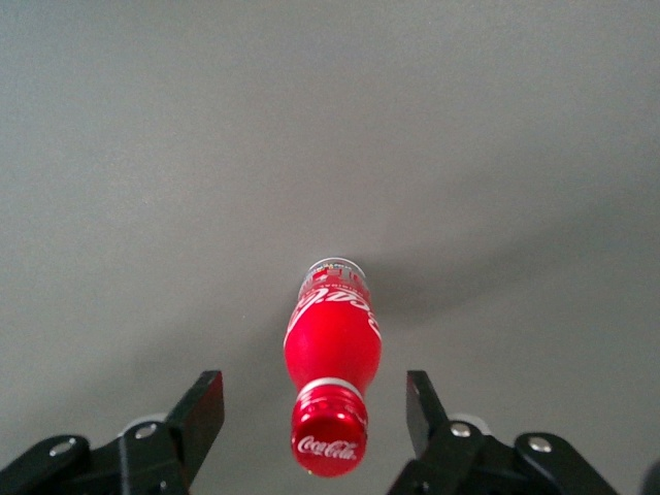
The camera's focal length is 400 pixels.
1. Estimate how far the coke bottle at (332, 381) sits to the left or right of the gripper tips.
right 0.4 inches
